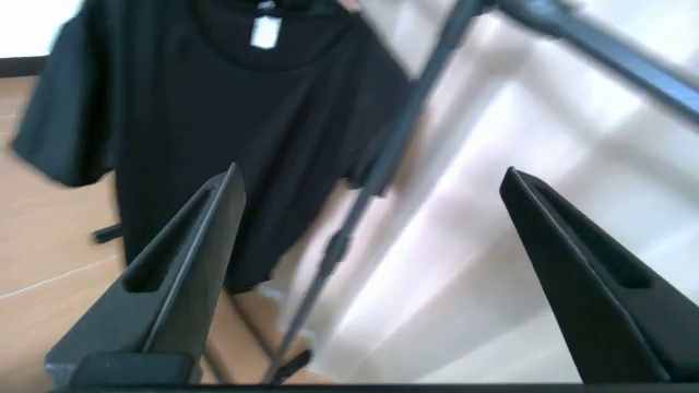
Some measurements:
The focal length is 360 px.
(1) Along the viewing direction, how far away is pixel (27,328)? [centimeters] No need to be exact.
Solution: 96 centimeters.
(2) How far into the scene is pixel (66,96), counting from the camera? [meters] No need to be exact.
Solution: 0.43 meters.
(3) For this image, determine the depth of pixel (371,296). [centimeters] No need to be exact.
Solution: 81 centimeters.
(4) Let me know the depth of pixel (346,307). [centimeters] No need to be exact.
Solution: 92 centimeters.
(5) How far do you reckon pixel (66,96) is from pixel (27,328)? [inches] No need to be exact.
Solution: 35 inches.
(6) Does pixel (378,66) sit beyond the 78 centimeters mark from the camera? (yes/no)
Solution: No.
